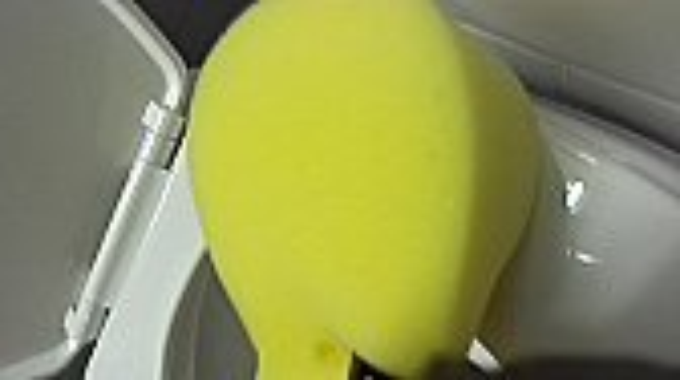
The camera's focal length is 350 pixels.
1. Can you tell if the spot at pixel (82, 86) is closer to the camera than the spot at pixel (70, 280)? Return a boolean.
True
2. I'd like the distance from the camera to the spot at pixel (42, 256). I need it in inches.
10.6 in
3. So how far away from us is the spot at pixel (135, 78) in this picture, in inches?
10.0 in
4. Judge whether the spot at pixel (50, 260) lies more than 22 in away from the camera. Return a boolean.
False
5. Camera distance of the spot at pixel (127, 131), in inches?
10.5 in
